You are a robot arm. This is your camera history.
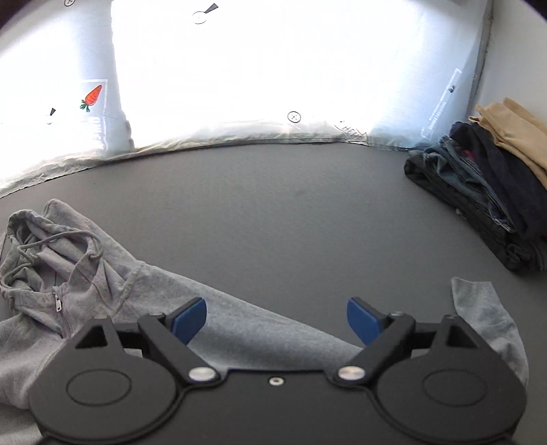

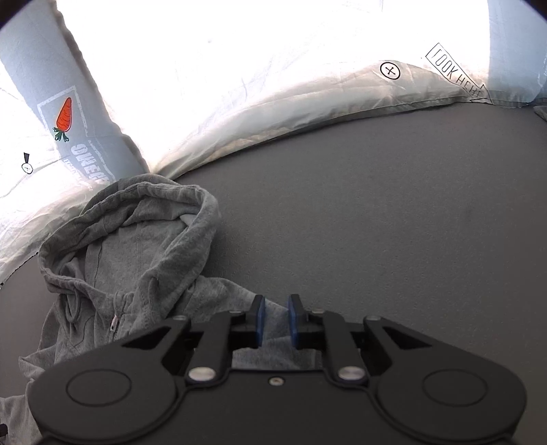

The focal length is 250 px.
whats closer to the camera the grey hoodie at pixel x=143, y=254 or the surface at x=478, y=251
That would be the surface at x=478, y=251.
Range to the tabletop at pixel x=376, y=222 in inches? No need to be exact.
Around 8 inches.
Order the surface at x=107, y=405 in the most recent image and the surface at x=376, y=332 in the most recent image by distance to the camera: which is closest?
It looks like the surface at x=107, y=405 in the most recent image is nearer.
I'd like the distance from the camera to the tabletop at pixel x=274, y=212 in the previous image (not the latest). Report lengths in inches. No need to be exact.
15 inches or so.
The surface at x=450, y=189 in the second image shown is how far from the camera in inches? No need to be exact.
I'd estimate 8 inches.
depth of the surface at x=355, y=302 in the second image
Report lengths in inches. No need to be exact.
6 inches, roughly.
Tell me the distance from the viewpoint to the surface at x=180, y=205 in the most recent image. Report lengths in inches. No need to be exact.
I'd estimate 10 inches.
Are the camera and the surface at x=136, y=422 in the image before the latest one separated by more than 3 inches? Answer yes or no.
No
